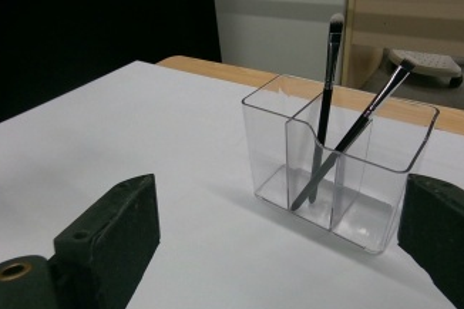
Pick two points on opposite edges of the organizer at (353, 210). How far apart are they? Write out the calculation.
True span ≈ 11.2 cm
Edges: (300, 215), (347, 88)
Span in pixels = √((347 - 300)² + (215 - 88)²) = 135 px
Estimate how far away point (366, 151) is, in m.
0.252
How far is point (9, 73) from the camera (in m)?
1.088
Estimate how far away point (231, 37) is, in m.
1.691
